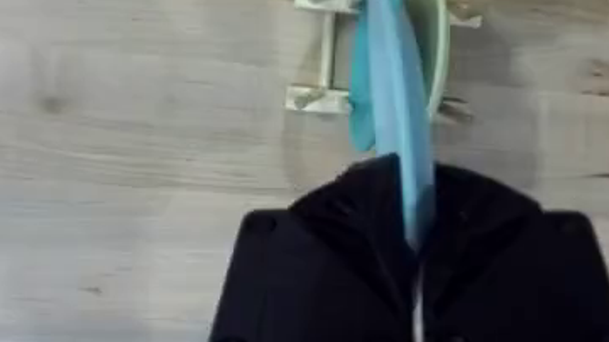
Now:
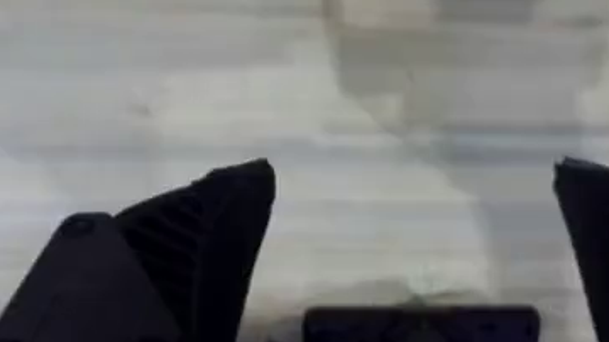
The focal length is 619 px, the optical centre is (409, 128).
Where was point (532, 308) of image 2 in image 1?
out of view
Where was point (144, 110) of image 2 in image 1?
[96, 288]
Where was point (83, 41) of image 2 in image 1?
[40, 212]
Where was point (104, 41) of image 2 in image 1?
[62, 213]
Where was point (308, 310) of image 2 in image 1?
out of view
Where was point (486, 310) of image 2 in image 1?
out of view
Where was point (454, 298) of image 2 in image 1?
out of view
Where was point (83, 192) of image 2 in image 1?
out of view
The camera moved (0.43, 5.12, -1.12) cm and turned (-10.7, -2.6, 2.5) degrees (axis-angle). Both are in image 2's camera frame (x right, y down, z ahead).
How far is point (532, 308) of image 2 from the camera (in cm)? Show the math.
Same point in image 1: out of view, so can't triangulate
Estimated depth ≈ 52.9 cm
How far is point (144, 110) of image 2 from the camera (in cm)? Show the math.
Same point in image 1: (96, 288)
Lens distortion: small
Corrected for the turn = (96, 288) rotated by (10.7, 2.6, -2.5) degrees = (144, 179)
Shift in y = 179 − 110 = 69 px
Pixels from centre = 179 − 128 = 51 px
Depth = (focal length × move down − pixels from centre × move ahead) ÷ shift = (619 × 5.12 − 51 × (-1.12)) ÷ 69 = (3169.28 − (-57.12)) ÷ 69 = 3226.4 ÷ 69 = 46.8 cm
